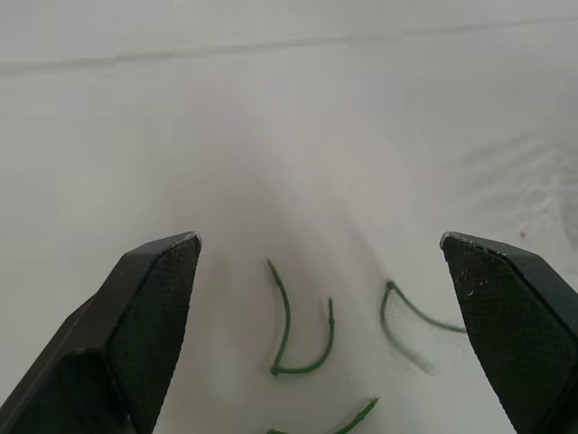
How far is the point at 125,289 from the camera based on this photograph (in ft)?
0.21

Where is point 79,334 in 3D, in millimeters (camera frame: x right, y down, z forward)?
(-35, 19, 58)

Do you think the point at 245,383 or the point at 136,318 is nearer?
the point at 136,318

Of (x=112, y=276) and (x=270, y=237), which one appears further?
(x=270, y=237)

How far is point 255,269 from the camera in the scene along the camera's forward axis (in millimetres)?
151

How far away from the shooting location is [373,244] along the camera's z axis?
179 mm

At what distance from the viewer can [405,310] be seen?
0.545 ft

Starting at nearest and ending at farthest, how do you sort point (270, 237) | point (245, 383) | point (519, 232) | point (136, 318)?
point (136, 318) < point (245, 383) < point (270, 237) < point (519, 232)

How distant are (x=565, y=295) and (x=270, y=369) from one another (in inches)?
3.90

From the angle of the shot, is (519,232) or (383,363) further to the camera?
(519,232)

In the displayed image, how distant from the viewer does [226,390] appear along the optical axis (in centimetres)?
11.8

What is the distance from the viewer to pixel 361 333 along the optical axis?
15.4cm

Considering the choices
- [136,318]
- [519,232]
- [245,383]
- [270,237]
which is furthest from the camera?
[519,232]

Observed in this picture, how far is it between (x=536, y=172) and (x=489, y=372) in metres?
0.23

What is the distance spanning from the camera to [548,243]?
0.23 meters

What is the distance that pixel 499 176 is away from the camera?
9.48 inches

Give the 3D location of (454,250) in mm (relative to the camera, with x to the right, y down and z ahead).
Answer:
(45, 9, 96)

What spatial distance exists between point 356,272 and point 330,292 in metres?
0.02

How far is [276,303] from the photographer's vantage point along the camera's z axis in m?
0.15

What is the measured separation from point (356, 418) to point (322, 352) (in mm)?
27

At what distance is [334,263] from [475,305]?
0.09m

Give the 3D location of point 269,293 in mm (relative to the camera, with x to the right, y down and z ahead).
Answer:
(-9, 32, 148)

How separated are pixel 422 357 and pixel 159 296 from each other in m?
0.13
